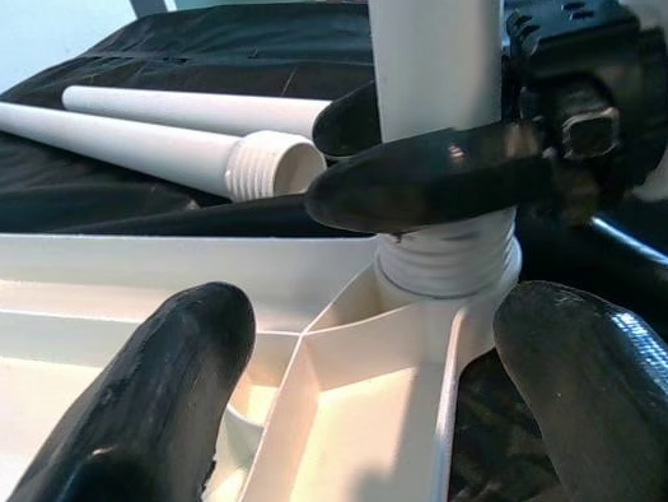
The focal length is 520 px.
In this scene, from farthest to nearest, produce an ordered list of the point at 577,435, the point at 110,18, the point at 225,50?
the point at 110,18, the point at 225,50, the point at 577,435

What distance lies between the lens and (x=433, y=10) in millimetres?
136

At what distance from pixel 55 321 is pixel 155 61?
1.500 ft

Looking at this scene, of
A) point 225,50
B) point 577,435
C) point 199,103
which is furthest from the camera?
point 225,50

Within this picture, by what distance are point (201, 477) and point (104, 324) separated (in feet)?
0.530

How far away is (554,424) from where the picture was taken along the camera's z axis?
0.266 feet

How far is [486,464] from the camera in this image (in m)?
0.172

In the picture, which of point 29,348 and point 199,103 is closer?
point 29,348

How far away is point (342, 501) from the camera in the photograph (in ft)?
0.546

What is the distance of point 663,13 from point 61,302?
0.292 m

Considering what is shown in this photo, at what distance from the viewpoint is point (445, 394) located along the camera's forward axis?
0.155 metres

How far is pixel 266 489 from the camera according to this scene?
0.520 ft

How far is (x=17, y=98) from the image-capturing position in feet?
1.927

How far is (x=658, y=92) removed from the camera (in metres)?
0.125

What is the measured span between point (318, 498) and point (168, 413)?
0.405 feet

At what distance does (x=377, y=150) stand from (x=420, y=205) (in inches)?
0.83

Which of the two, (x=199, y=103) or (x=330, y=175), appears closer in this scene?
(x=330, y=175)

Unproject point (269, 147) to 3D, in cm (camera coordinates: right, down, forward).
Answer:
(-3.5, -5.6, 27.9)

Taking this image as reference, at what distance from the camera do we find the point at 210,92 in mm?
475

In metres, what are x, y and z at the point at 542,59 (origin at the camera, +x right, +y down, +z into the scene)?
(0.053, -0.048, 0.131)

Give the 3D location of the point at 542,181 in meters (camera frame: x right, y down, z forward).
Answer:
(0.057, -0.019, 0.139)

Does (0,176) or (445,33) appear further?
(0,176)
